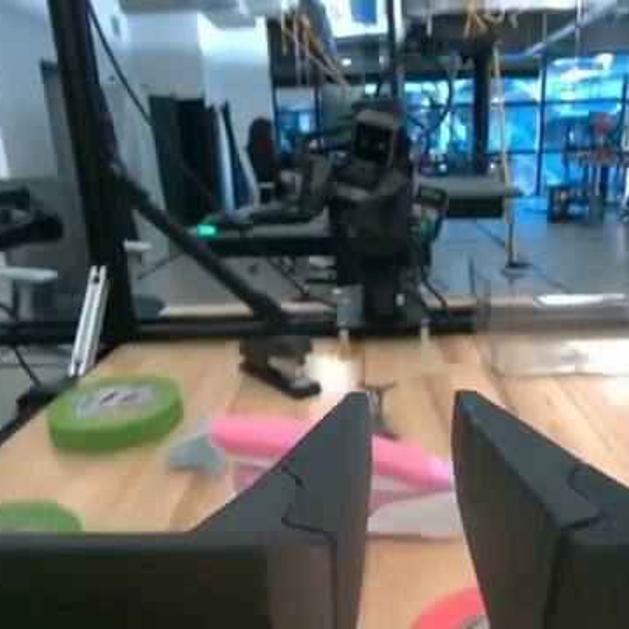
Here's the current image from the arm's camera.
> Given the gripper's current pointing direction, how far ahead of the fingertips is the pink stapler? Tell me briefly.
20.8 centimetres along the approach axis.
